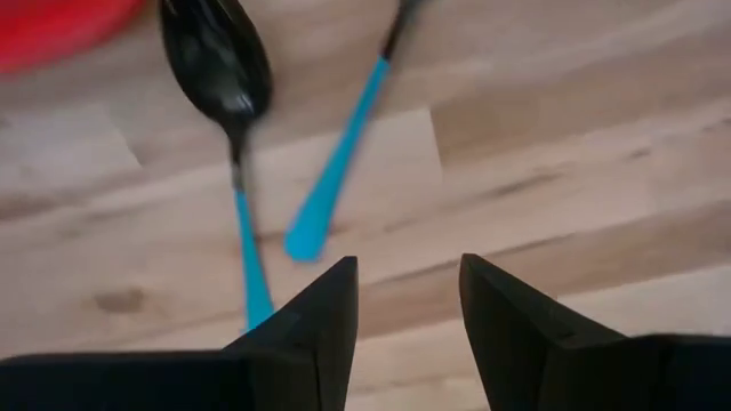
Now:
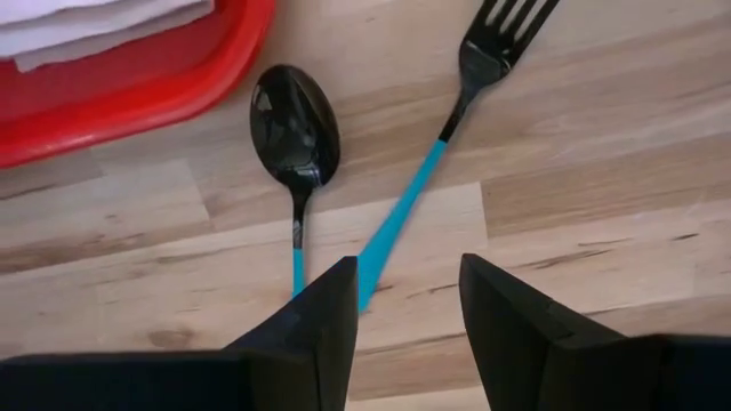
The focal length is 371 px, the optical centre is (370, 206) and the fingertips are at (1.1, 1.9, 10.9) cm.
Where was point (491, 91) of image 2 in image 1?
out of view
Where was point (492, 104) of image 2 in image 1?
[436, 14]
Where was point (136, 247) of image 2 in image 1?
[64, 204]
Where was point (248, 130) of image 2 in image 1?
[164, 57]
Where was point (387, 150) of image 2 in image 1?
[325, 75]
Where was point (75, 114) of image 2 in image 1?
out of view
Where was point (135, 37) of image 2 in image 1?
out of view
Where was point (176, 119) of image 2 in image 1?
[76, 44]
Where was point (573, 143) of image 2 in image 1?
[524, 57]
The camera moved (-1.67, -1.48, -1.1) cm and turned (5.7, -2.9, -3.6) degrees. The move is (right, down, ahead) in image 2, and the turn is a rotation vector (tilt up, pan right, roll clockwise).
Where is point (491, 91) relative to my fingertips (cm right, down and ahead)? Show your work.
In image 1: out of view, so can't triangulate
Depth by eye ≈ 16.6 cm
Right of the camera = (x - centre x) · depth / focal length = (491 - 370) · 16.6 / 371 = 5.4 cm
Down from the camera = (y - centre y) · depth / focal length = (91 - 206) · 16.6 / 371 = -5.1 cm
From the fingertips = (right, down, depth) - fingertips = (5.4, -5.1, 16.6) - (1.1, 1.9, 10.9) = (4.3, -7.0, 5.7) cm
Between the fingers? no
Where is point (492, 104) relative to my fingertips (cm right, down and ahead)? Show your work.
In image 1: (436, 14)
Lens distortion: small
Without the rotation = (436, 14) rotated by (-5.7, 2.9, 3.6) degrees = (463, 62)
Parallax in y = 62 - 104 = -42 px
Pixels from centre = 62 - 206 = -144 px
Depth = (focal length · move down - pixels from centre · move ahead) / parallax = (371 · (-1.48) - (-144) · (-1.1)) / (-42) = (-549.08 - 158.4) / (-42) = -707.48 / (-42) = 16.8 cm
Right of the camera = (x - centre x) · depth / focal length = (492 - 370) · 16.8 / 371 = 5.5 cm
Down from the camera = (y - centre y) · depth / focal length = (104 - 206) · 16.8 / 371 = -4.6 cm
From the fingertips = (right, down, depth) - fingertips = (5.5, -4.6, 16.8) - (1.1, 1.9, 10.9) = (4.4, -6.5, 5.9) cm
Between the fingers? no
